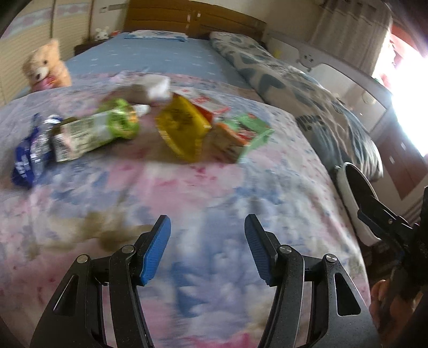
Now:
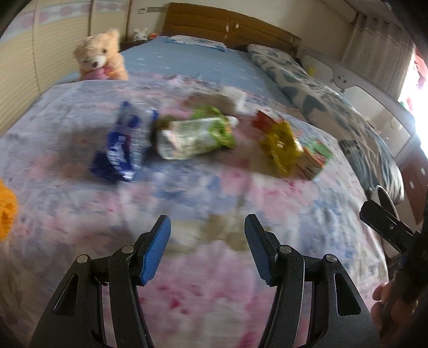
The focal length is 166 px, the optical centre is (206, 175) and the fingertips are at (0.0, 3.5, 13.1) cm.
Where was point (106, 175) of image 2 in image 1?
[20, 183]
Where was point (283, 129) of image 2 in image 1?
[179, 106]
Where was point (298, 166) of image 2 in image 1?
[218, 148]
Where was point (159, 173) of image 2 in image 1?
[58, 175]
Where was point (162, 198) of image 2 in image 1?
[56, 199]
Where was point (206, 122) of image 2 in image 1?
[100, 117]
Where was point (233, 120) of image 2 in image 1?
[142, 108]
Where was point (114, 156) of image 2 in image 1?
[21, 165]
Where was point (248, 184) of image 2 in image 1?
[137, 176]
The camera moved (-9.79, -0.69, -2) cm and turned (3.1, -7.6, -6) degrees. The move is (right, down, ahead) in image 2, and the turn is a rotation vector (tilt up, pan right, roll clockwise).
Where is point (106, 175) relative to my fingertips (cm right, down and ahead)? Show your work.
Match in image 1: (20, 183)
Lens distortion: too large to triangulate
Depth ~ 14.0 cm
Right of the camera ~ -9.7 cm
Down from the camera ~ -0.1 cm
From the fingertips = (right, down, depth) - fingertips = (-9.7, -0.1, 14.0) - (0.0, 3.5, 13.1) = (-9.7, -3.6, 0.9) cm
Between the fingers? no
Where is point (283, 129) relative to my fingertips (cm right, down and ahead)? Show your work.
Match in image 1: (179, 106)
Lens distortion: too large to triangulate
Depth ~ 18.7 cm
Right of the camera ~ 9.9 cm
Down from the camera ~ -5.9 cm
From the fingertips = (right, down, depth) - fingertips = (9.9, -5.9, 18.7) - (0.0, 3.5, 13.1) = (9.9, -9.4, 5.6) cm
Between the fingers? no
